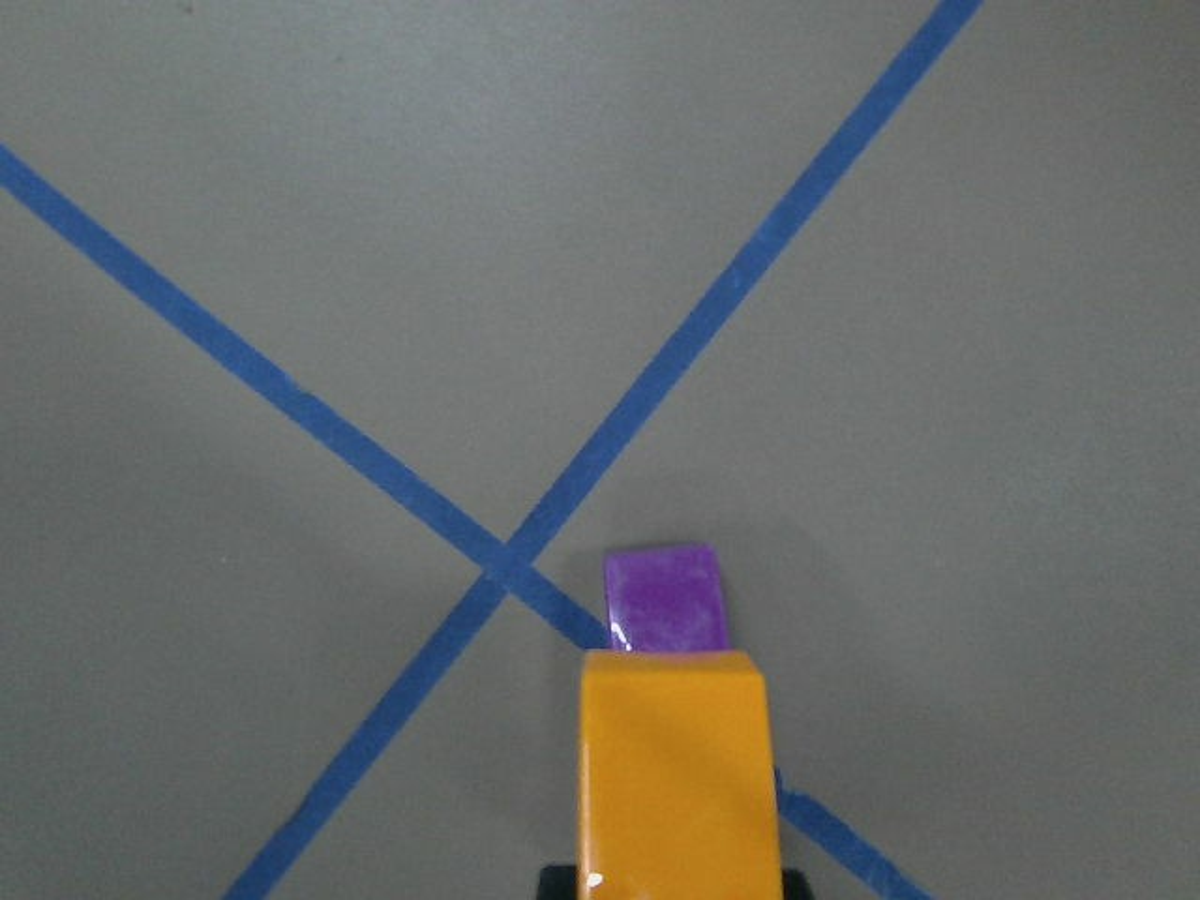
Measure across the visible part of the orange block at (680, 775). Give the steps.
Actual span ≈ 3.4 cm
Endpoints: (580, 775), (771, 775)
Span in the image = 771 - 580 = 191 px
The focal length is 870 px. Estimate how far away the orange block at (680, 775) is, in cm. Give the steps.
Distance from the camera = focal length × actual span / span in the image = 870 × 3.4 / 191 = 15.5 cm
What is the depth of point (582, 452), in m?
0.257
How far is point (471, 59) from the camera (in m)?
0.265
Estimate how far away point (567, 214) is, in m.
0.261
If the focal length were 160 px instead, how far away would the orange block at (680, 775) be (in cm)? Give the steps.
Distance from the camera = focal length × actual span / span in the image = 160 × 3.4 / 191 = 2.8 cm
